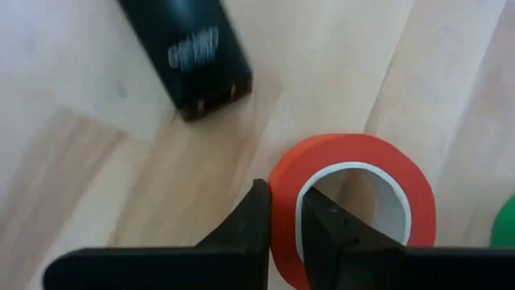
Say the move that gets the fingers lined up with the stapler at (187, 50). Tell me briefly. That's 3.6 centimetres left and 5.6 centimetres up.
